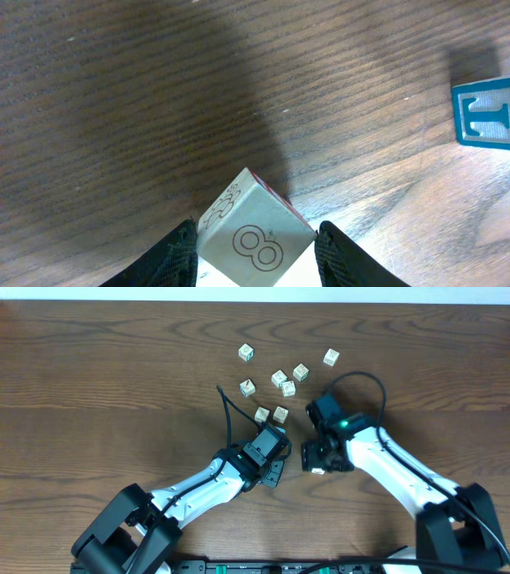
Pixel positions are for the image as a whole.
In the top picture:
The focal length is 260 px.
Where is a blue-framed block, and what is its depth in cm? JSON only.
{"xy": [482, 112], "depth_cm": 11.4}
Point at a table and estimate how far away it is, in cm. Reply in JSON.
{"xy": [120, 96], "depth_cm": 10.4}
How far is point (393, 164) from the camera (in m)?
0.12
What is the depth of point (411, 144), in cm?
12.6
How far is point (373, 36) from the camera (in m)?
0.12
